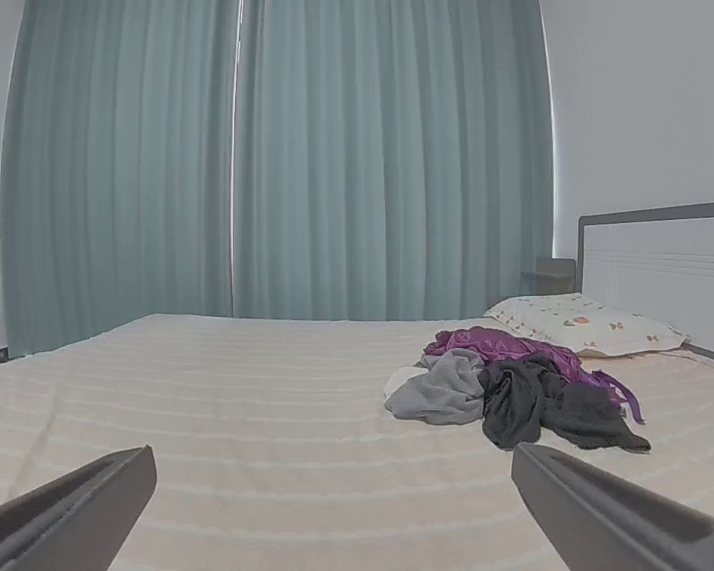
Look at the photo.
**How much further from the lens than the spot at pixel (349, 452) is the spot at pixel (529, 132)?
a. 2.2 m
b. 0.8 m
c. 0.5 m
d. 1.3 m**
d

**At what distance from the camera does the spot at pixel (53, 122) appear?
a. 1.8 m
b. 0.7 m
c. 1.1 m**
a

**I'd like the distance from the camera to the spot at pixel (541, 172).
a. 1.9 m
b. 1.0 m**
a

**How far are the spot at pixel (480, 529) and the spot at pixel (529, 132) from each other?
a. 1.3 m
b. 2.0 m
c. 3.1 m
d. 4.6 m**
b

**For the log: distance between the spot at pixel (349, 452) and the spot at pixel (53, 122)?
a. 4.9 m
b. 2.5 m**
b

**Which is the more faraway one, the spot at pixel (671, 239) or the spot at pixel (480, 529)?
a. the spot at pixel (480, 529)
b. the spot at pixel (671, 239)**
b

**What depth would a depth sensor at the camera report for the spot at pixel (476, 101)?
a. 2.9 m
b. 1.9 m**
b

